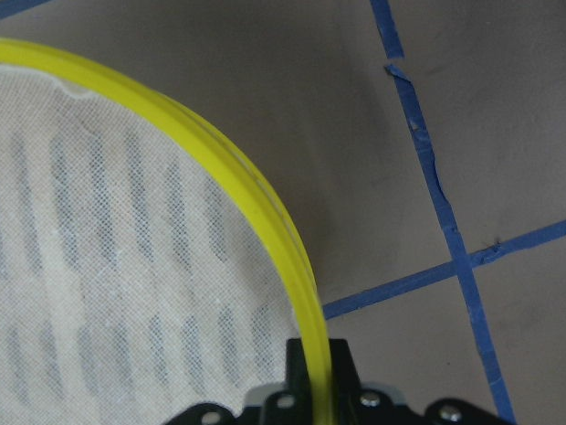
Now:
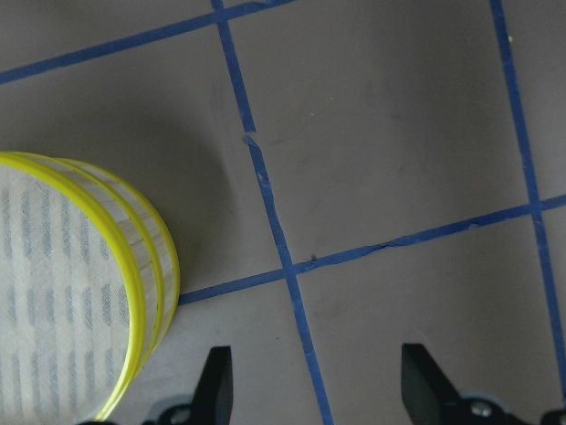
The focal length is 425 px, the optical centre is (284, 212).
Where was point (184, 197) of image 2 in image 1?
[302, 166]
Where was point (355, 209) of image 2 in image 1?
[556, 163]
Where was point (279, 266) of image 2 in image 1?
[448, 258]
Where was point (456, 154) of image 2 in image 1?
out of view
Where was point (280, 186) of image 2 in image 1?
[444, 138]
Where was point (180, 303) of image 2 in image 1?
hidden
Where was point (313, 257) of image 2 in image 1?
[497, 240]
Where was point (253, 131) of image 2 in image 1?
[400, 55]
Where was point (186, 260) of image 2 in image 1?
[309, 260]
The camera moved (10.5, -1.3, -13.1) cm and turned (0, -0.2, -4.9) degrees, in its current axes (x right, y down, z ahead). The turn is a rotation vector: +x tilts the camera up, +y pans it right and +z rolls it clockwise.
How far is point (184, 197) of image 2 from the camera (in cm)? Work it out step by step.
Same point in image 1: (302, 166)
Lens distortion: small
Corrected for the turn = (302, 166) rotated by (0, 0.2, 4.9) degrees = (307, 168)
Shift in x = 307 − 184 = 123 px
Pixels from centre = 307 − 284 = 23 px
Depth = (focal length × move right − pixels from centre × move ahead) / shift = (425 × 10.5 − 23 × (-13.1)) / 123 = (4462.5 − (-301.3)) / 123 = 4763.8 / 123 = 38.7 cm
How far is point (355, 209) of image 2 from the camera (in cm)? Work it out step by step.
Same point in image 1: (556, 163)
Lens distortion: small
Corrected for the turn = (556, 163) rotated by (0, 0.2, 4.9) degrees = (561, 186)
Shift in x = 561 − 355 = 206 px
Pixels from centre = 561 − 284 = 277 px
Depth = (focal length × move right − pixels from centre × move ahead) / shift = (425 × 10.5 − 277 × (-13.1)) / 206 = (4462.5 − (-3628.7)) / 206 = 8091.2 / 206 = 39.3 cm
